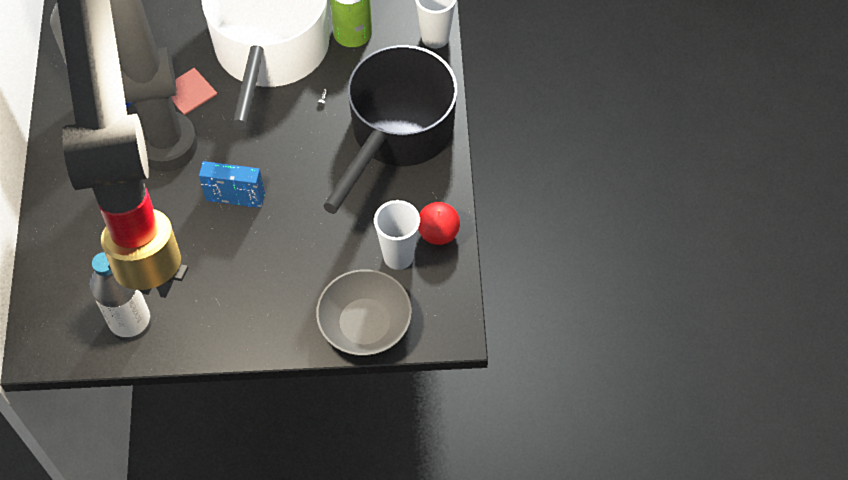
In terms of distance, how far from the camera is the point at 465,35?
3.301m

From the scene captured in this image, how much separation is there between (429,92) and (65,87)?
601 mm

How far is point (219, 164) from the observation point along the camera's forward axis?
1997mm

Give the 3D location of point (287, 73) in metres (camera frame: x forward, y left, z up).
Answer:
(2.137, 0.223, 0.272)

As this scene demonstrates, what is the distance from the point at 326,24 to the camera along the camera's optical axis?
7.038 feet

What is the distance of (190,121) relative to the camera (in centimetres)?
208.9

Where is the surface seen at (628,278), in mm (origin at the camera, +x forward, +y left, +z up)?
(2963, -463, -87)

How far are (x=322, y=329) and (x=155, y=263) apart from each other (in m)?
0.410

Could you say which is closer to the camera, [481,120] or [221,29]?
[221,29]

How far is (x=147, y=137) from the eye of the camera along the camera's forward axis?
2047 mm

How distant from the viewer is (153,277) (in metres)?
1.558

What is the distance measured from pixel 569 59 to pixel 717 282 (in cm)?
69.4

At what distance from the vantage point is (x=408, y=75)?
2143 mm

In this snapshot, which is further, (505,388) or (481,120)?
(481,120)

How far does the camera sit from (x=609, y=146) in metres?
3.137

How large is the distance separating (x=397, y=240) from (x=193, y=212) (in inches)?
14.07
